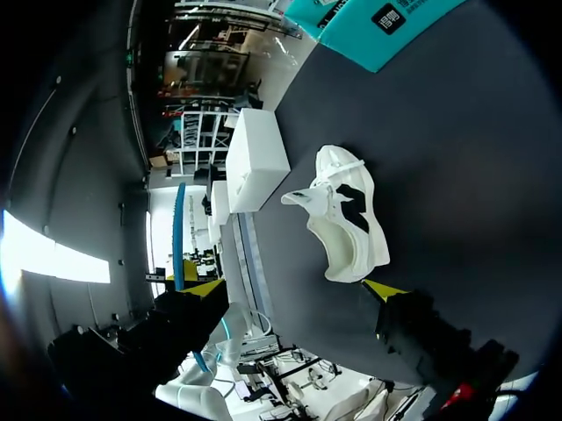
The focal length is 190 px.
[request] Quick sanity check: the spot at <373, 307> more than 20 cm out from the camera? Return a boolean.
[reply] false
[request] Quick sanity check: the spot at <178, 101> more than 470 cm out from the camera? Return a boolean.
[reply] false
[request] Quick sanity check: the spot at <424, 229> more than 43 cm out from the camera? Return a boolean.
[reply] false
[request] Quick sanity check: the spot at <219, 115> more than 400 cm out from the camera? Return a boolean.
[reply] false
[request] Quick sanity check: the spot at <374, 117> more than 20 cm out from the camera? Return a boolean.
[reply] true
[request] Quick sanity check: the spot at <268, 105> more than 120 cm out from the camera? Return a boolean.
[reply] true
